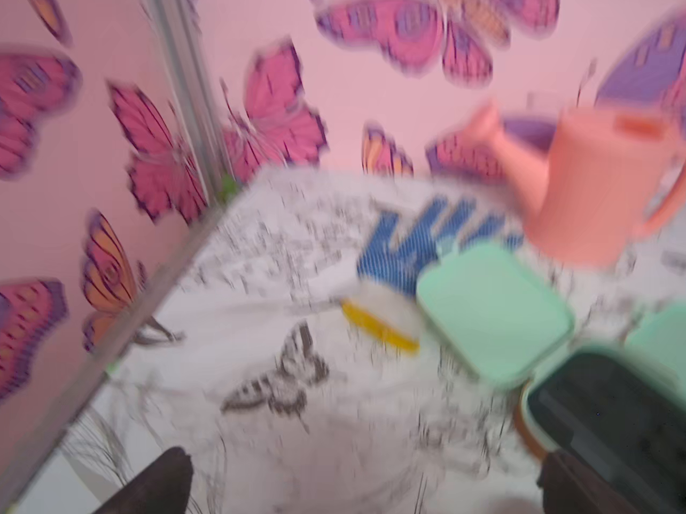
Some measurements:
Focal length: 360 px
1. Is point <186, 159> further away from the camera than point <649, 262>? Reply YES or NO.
YES.
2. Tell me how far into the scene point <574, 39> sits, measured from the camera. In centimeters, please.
35.9cm.
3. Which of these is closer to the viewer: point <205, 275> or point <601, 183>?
Point <601, 183>.
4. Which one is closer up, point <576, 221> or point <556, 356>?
Point <556, 356>.
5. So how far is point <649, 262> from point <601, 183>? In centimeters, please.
9.2cm.
